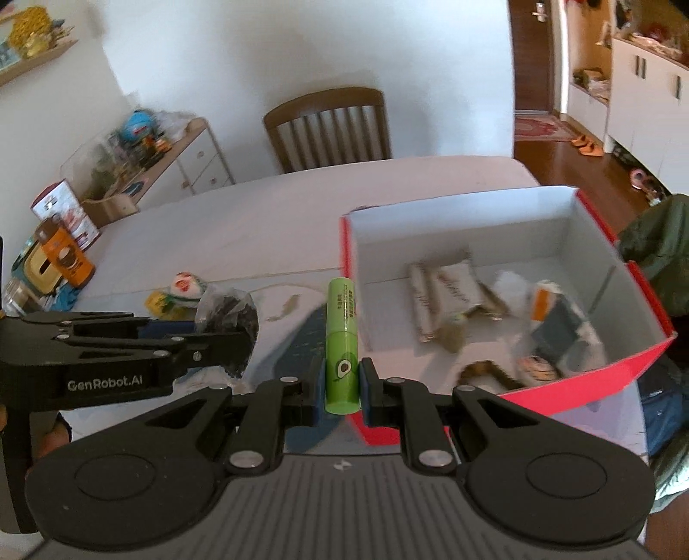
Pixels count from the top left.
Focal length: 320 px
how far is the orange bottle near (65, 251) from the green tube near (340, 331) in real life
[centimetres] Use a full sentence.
The straight-line distance between the green tube near (340, 331) and the orange bottle near (65, 251) is 75.2 cm.
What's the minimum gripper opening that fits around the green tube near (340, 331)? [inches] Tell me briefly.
The green tube near (340, 331) is approximately 0.6 in in width.
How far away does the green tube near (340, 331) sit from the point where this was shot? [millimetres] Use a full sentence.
Along the camera's viewing axis, the green tube near (340, 331) is 151 mm out.
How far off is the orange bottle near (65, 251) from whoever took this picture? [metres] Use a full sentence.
In camera coordinates, the orange bottle near (65, 251) has a depth of 0.539 m.
